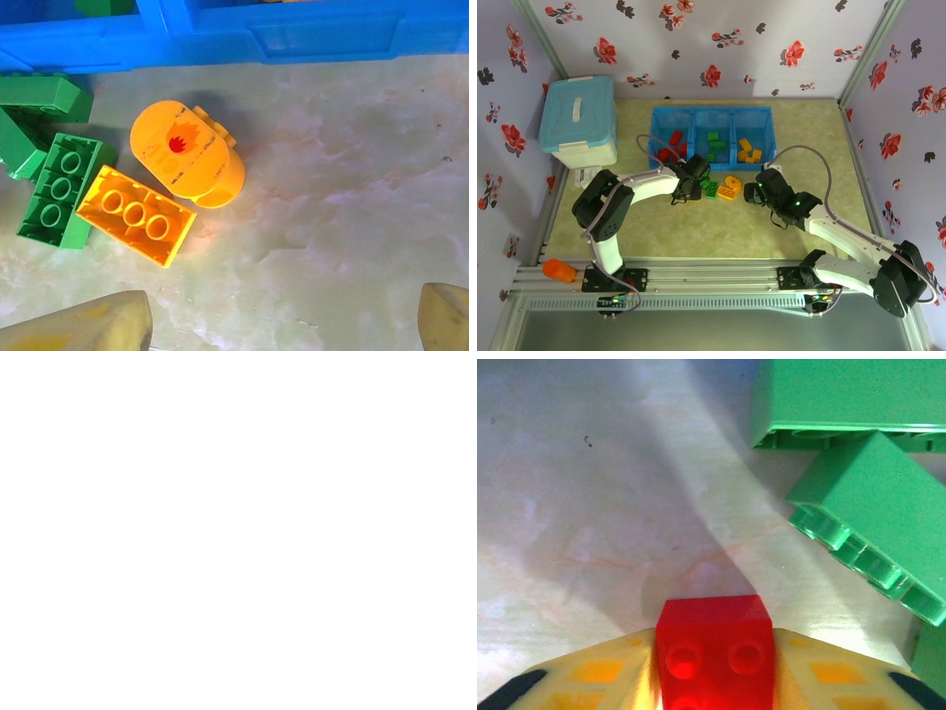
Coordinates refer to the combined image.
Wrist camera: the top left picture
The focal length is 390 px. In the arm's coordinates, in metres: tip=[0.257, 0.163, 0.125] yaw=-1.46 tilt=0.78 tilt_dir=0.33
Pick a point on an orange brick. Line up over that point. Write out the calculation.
Orange brick: pixel (137, 215)
Going straight down, the gripper lands at: (331, 294)
Offset right in the image ≈ -0.100 m
Offset up in the image ≈ 0.042 m
Image right, in the arm's axes = (cos(yaw), sin(yaw)) = (cos(-1.46), sin(-1.46)) = (0.111, -0.994)
Image up, in the arm's axes = (-sin(yaw), cos(yaw)) = (0.994, 0.111)
Move = offset right × image right + offset up × image up = -0.100 × (0.111, -0.994) + 0.042 × (0.994, 0.111) = (0.031, 0.104) m
Goal = tip + move = (0.257, 0.163) + (0.031, 0.104) = (0.288, 0.267) m
Length of the move = √(0.031² + 0.104²) = 0.109 m
Lined up before moving (within 0.02 m)? 0.109 ≥ 0.02, so no
